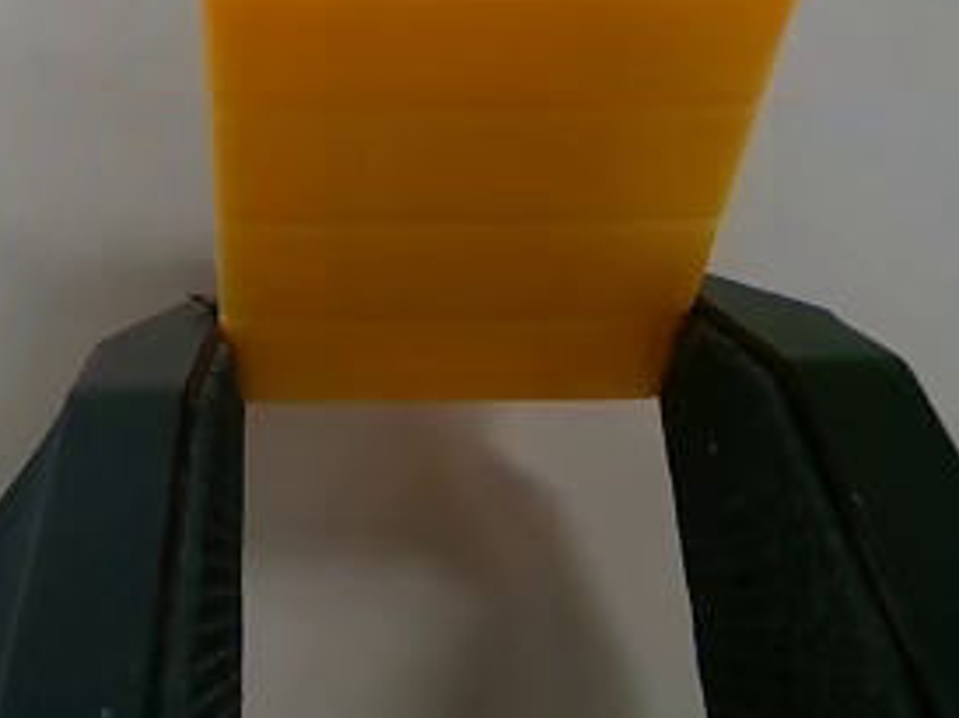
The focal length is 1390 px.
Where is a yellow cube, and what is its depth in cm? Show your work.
Pixel: (481, 15)
Endpoints: (204, 12), (789, 12)
Size in pixels = 789 − 204 = 585 px
True size ≈ 3.3 cm
Distance = focal length × true size ÷ size in pixels = 1390 × 3.3 ÷ 585 = 7.8 cm
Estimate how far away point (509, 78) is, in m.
0.08
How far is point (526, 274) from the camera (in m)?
0.09
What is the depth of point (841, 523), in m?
0.07
